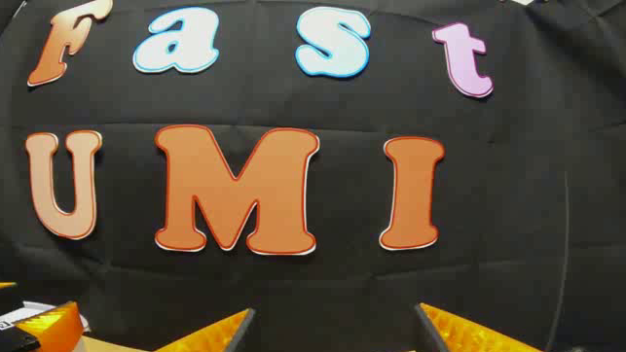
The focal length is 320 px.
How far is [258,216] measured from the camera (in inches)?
25.02

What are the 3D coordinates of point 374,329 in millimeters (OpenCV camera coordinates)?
(149, 435, 679)

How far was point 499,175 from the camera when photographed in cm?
71.7

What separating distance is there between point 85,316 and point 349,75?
38.52 inches

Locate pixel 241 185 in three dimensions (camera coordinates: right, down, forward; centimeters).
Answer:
(-14.7, 2.2, 63.0)

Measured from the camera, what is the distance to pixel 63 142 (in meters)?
0.581

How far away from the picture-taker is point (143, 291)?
0.640 meters

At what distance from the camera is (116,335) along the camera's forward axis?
0.611 m

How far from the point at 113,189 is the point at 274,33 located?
552 mm

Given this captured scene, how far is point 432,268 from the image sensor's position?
0.692 m

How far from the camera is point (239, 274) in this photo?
25.20 inches

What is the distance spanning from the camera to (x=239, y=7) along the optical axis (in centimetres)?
63.3

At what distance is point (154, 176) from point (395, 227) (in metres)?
0.557

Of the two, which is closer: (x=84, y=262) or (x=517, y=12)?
(x=84, y=262)

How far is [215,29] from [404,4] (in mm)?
497

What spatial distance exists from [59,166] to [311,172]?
0.628 metres

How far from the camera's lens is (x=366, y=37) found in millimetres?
670

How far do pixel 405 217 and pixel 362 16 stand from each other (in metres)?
0.562

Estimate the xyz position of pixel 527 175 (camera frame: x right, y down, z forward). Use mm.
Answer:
(585, 1, 707)
